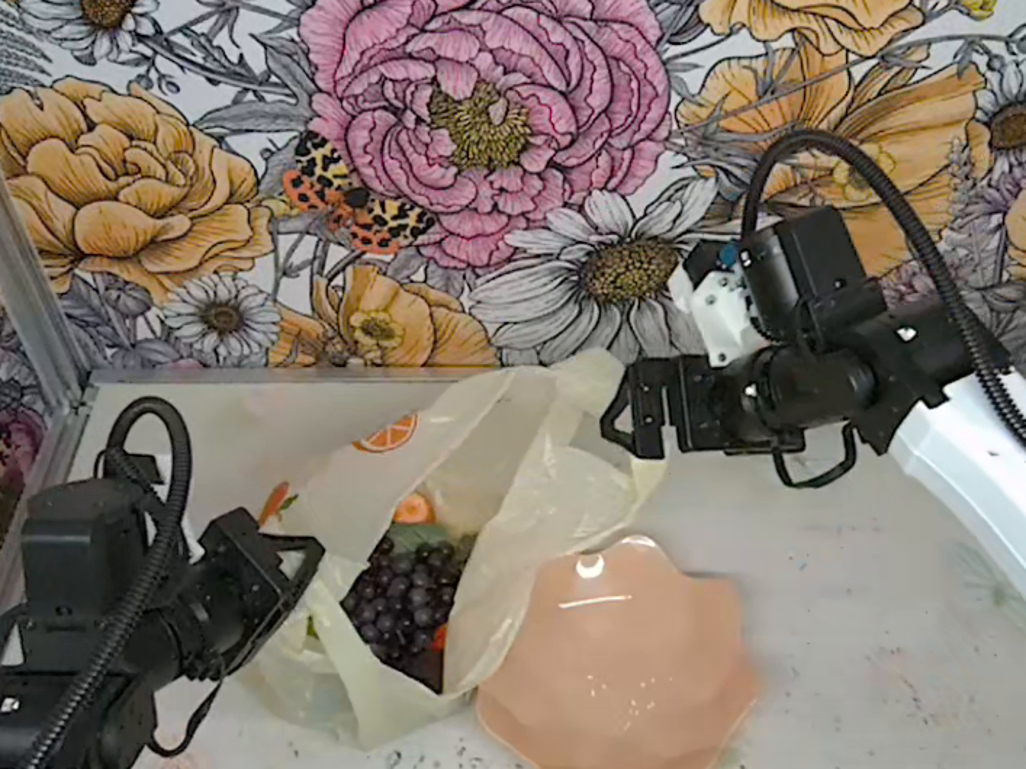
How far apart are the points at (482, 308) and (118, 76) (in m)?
0.42
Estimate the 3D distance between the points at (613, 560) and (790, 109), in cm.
46.0
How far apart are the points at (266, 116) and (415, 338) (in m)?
0.30
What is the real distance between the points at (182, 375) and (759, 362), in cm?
81.8
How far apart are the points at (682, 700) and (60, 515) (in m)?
0.58
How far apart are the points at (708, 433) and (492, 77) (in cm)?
47.3
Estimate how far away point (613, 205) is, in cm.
112.0
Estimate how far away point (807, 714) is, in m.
0.98
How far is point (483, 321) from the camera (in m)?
1.24
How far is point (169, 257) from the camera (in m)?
1.17
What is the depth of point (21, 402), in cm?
119.6
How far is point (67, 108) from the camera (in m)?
1.03
